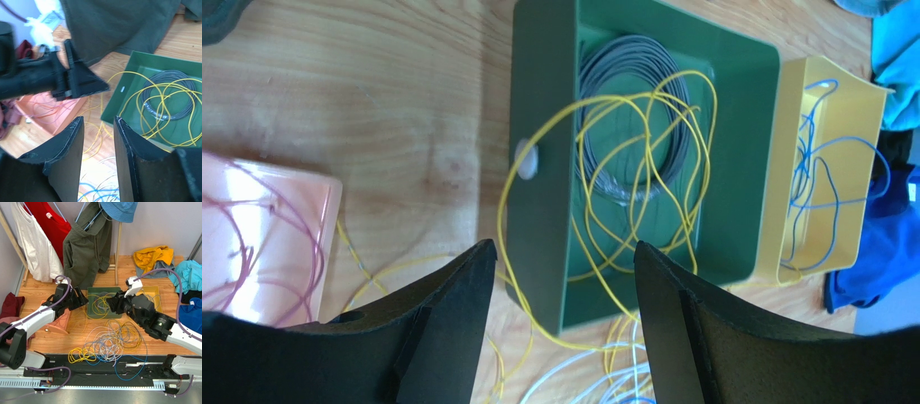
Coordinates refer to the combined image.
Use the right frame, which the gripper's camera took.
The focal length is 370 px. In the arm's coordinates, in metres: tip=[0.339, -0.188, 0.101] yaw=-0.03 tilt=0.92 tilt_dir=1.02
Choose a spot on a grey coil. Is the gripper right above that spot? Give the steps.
Grey coil: at (631, 127)
Going straight down, the gripper lands at: (483, 220)
Gap right in the image: about 0.117 m
Gap up in the image: about 0.065 m
Image right, in the arm's axes = (cos(yaw), sin(yaw)) = (cos(-0.03), sin(-0.03)) = (1.000, -0.030)
Image up, in the arm's axes = (-sin(yaw), cos(yaw)) = (0.030, 1.000)
Move = gap right * image right + gap up * image up = 0.117 * (1.000, -0.030) + 0.065 * (0.030, 1.000) = (0.119, 0.061) m
New position = tip + move = (0.339, -0.188) + (0.119, 0.061) = (0.458, -0.127) m
Distance to move = sqrt(0.119^2 + 0.061^2) = 0.134 m
Lined up (within 0.02 m)? 0.134 >= 0.02, so no
